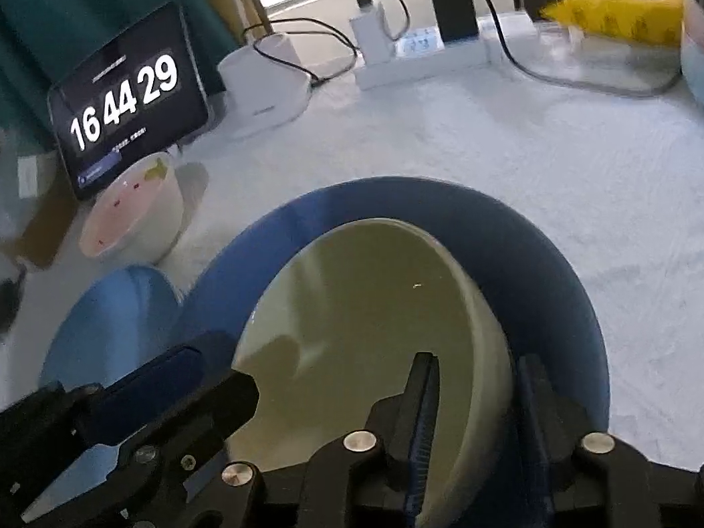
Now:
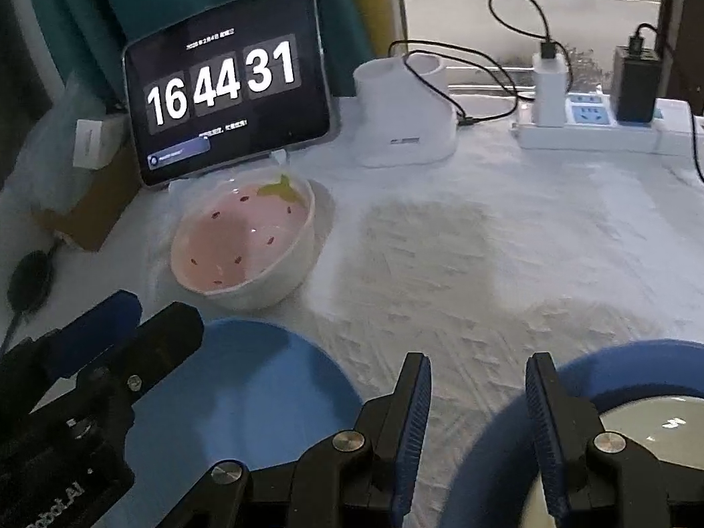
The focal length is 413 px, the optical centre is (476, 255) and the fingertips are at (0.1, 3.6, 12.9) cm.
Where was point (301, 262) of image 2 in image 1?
[166, 218]
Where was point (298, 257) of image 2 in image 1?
[160, 213]
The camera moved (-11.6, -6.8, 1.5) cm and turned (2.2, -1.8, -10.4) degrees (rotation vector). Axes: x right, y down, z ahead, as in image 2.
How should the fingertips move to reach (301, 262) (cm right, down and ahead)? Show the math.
In image 1: (166, 218)
Lens distortion: too large to triangulate
Depth by eye: about 26.1 cm
Right of the camera: about -11.9 cm
Down from the camera: about 0.4 cm
Offset = (right, down, depth) - fingertips = (-11.9, 0.4, 26.1) - (0.1, 3.6, 12.9) = (-12.0, -3.2, 13.2) cm
Would the fingertips close on that exact spot? no
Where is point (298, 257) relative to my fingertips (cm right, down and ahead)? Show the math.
In image 1: (160, 213)
Lens distortion: too large to triangulate
Depth by eye: about 25.2 cm
Right of the camera: about -11.7 cm
Down from the camera: about 0.1 cm
Offset = (right, down, depth) - fingertips = (-11.7, 0.1, 25.2) - (0.1, 3.6, 12.9) = (-11.8, -3.5, 12.3) cm
Would the fingertips close on that exact spot? no
